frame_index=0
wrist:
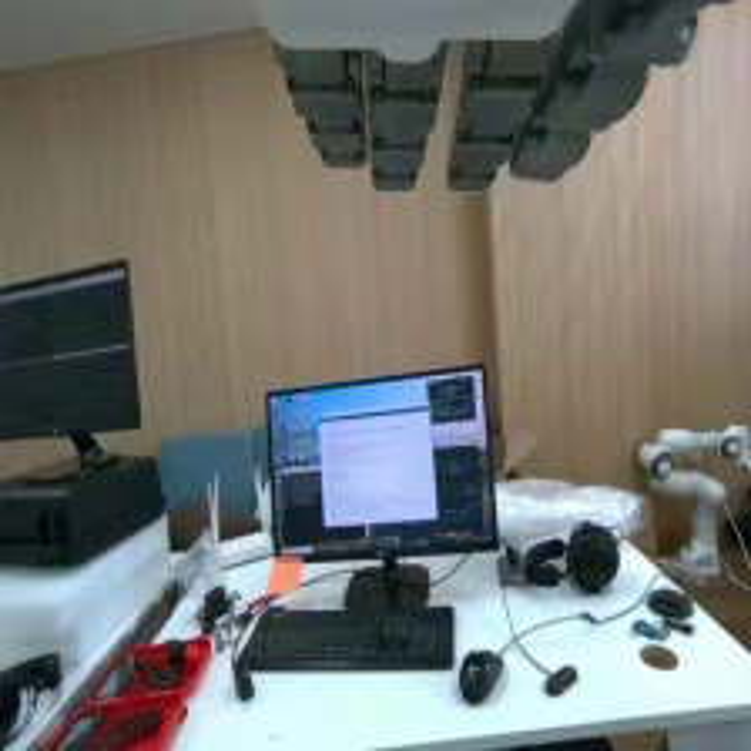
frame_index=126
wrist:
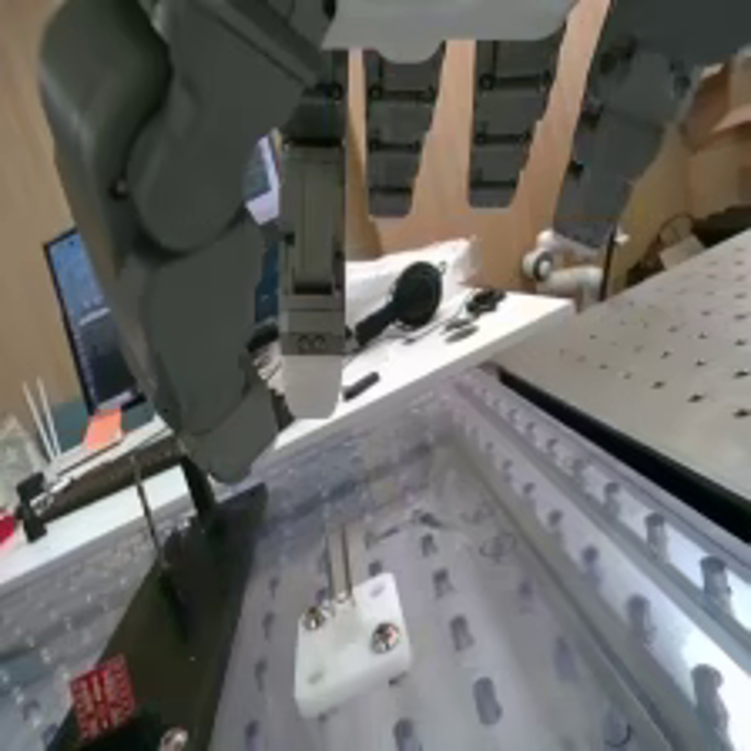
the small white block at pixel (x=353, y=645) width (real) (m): 0.039
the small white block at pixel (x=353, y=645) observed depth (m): 0.157
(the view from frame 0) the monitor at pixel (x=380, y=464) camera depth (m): 1.101
